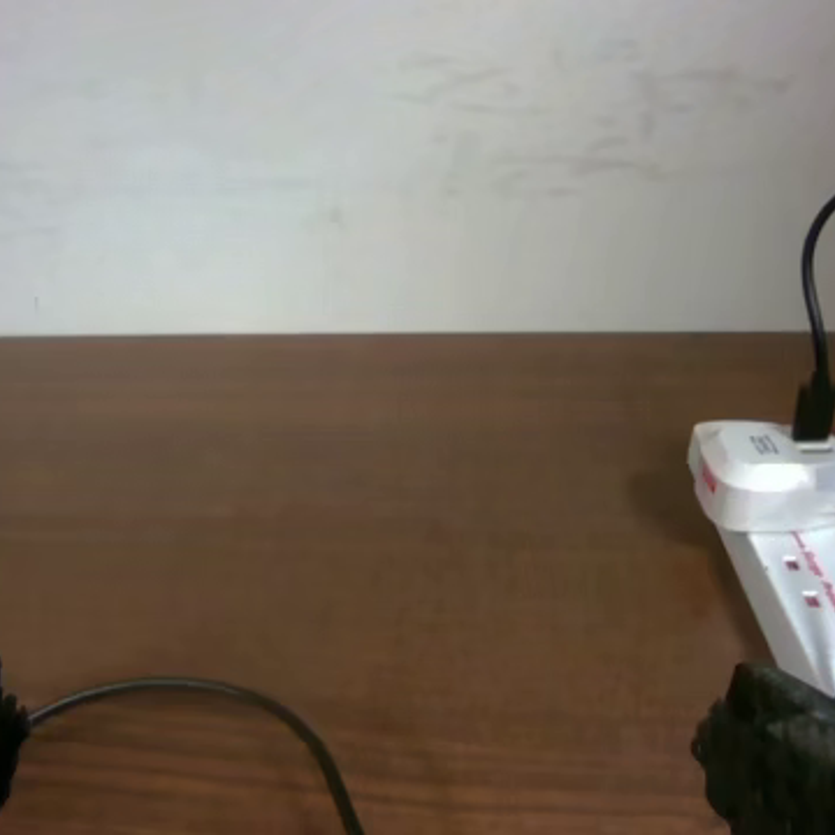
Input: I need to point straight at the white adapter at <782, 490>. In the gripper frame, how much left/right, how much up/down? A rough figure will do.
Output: Go 18 cm to the right and 10 cm down.
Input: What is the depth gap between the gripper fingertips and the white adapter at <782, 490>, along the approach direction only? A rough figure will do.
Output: Close to 22 cm.
